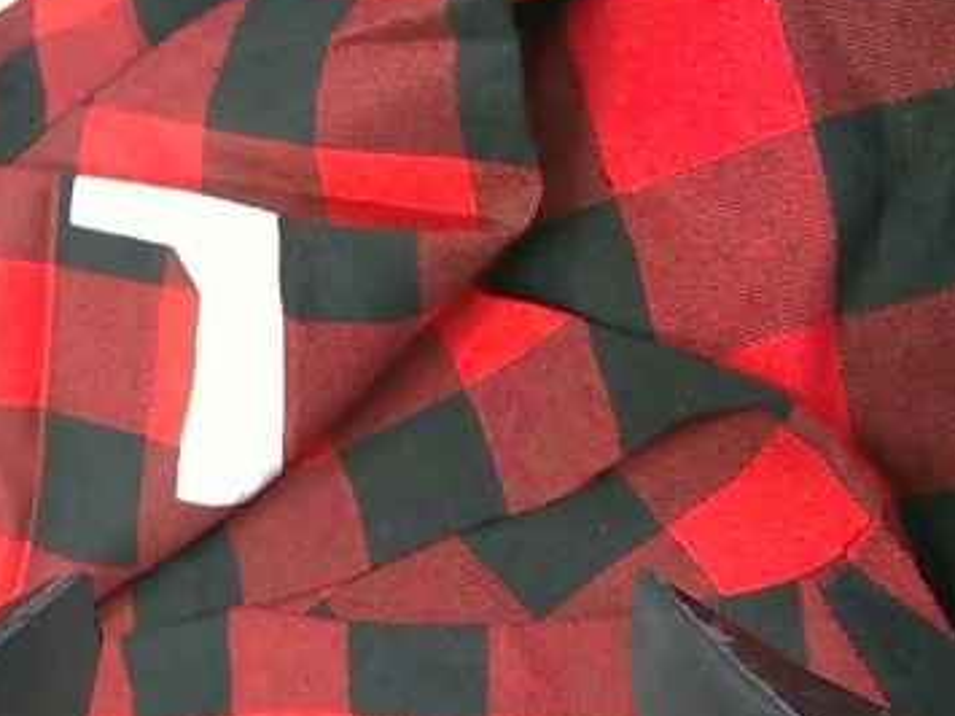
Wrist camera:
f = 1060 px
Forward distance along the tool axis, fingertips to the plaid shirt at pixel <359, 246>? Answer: approximately 0.102 meters
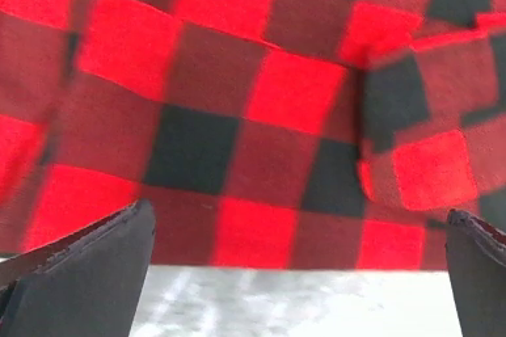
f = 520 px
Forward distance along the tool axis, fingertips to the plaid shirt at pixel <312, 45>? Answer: approximately 0.113 meters
